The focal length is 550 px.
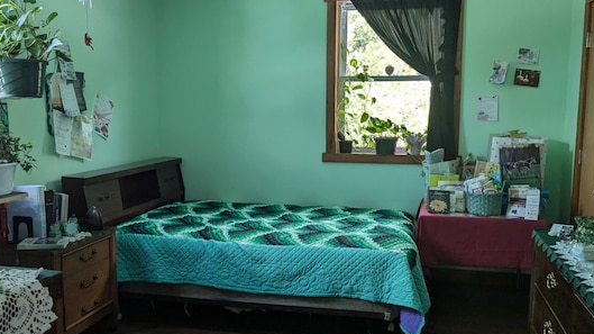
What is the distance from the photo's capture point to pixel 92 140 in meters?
3.64

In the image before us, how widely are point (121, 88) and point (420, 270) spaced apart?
245cm

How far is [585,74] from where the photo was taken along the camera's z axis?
11.6 feet

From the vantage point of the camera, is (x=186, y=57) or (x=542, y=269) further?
(x=186, y=57)

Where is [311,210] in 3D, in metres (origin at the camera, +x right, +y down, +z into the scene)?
(0.11, 0.33, 4.07)

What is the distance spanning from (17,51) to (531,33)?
3.27 m

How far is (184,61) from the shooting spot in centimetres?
445

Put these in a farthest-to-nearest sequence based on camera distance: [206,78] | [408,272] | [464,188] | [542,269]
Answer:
1. [206,78]
2. [464,188]
3. [408,272]
4. [542,269]

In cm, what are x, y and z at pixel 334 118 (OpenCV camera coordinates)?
(29, -37, 425)

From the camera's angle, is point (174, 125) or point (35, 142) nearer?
point (35, 142)

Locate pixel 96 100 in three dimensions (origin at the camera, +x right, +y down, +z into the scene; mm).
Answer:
(-1352, -445, 3677)

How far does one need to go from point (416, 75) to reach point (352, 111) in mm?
551

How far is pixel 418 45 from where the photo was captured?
4.01 metres

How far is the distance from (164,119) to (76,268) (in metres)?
1.96

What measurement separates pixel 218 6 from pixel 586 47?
2.66 meters

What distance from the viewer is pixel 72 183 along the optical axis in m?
3.26

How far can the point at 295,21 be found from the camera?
421 cm

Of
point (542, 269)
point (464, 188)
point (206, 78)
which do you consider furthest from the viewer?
point (206, 78)

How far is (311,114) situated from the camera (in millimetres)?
4262

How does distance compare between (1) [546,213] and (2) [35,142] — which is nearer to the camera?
(2) [35,142]

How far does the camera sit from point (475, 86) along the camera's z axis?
3.99m

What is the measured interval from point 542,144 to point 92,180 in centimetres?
291

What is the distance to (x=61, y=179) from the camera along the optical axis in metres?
3.33
